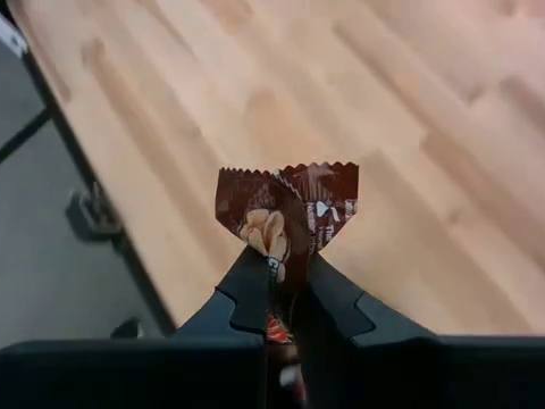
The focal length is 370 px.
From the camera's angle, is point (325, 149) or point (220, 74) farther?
point (220, 74)

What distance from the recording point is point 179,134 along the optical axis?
425mm

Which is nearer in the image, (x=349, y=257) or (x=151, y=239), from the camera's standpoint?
(x=349, y=257)

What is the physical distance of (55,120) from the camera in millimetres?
482

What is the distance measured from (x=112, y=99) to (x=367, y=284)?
1.230 ft

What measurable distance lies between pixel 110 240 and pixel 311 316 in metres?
0.378

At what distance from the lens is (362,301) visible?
0.241 feet

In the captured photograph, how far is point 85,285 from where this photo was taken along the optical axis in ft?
4.727

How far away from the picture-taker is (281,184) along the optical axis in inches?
3.89

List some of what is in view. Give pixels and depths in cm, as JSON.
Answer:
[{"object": "dark brown candy", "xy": [287, 210], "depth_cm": 9.7}]

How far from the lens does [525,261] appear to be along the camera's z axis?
12.38 inches

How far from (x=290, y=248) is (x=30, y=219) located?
184.1 centimetres

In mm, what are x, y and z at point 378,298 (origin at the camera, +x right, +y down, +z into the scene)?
(96, 85, 342)

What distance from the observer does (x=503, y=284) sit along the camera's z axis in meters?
0.316

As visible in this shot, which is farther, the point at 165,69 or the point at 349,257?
the point at 165,69

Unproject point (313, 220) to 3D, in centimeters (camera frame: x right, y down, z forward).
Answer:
(1.0, 0.4, 9.6)

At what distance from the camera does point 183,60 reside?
438 millimetres

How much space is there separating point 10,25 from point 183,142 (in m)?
0.358
